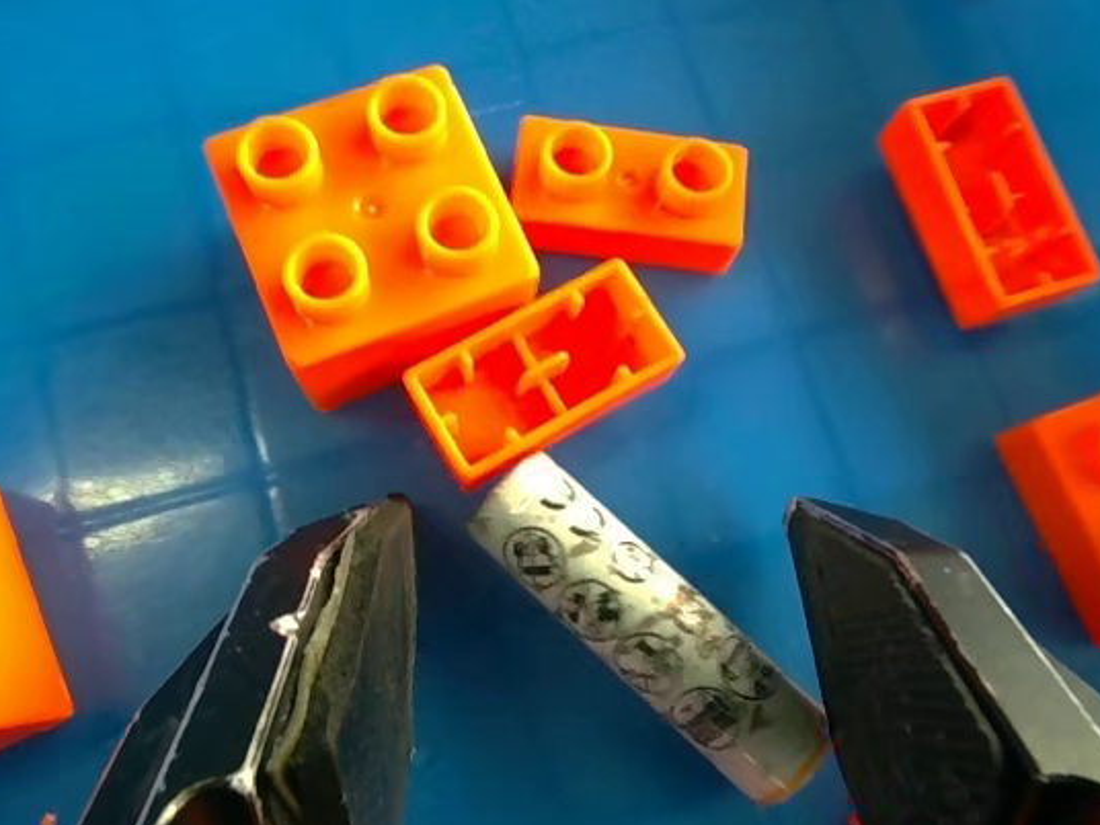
the move from the battery located at [594, 575] to the orange brick located at [380, 237] in camera left/right, up/down, forward/back?
2.5 cm to the left, 3.9 cm up, 0.3 cm forward
I'm curious, is the battery located at [594, 575] narrower than 2.6 cm? Write 1 for yes and 0 for no.
1
Based on the image, is the orange brick located at [380, 237] less than 6.4 cm across? Write 1 for yes and 0 for no.
1
